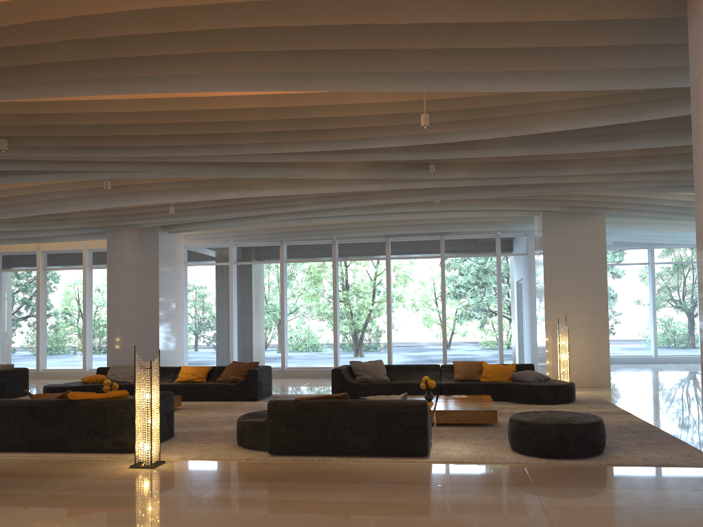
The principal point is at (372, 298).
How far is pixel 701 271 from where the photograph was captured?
4.47 meters

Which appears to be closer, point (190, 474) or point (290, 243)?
point (190, 474)

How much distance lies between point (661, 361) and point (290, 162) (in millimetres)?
14058

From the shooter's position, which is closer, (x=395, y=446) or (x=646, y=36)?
(x=646, y=36)

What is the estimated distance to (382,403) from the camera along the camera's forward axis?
20.3 ft

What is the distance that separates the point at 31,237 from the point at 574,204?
475 inches

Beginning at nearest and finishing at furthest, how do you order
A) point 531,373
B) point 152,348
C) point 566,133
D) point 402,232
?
point 566,133 → point 531,373 → point 152,348 → point 402,232

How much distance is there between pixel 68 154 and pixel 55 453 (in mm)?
3602

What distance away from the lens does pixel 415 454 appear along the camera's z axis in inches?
240

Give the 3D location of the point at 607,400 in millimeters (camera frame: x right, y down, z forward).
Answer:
(3947, 1713, 10242)

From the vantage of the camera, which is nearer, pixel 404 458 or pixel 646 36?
pixel 646 36

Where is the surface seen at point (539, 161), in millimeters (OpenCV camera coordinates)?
(2419, -1990, 8836)

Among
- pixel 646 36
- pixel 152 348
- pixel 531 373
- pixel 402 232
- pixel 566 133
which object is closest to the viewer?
pixel 646 36

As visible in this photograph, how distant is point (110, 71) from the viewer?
5.36m

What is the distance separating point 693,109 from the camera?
4563mm

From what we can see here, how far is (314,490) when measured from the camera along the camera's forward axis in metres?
5.03

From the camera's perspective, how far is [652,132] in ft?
24.6

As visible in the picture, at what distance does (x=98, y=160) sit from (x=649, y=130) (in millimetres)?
6919

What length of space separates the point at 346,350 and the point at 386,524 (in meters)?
11.5

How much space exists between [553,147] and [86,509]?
21.5 feet

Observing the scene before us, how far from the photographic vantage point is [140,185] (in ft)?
33.7

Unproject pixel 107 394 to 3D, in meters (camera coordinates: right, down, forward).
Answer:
(-2.93, 1.06, 6.73)

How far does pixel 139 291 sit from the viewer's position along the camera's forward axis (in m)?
13.6
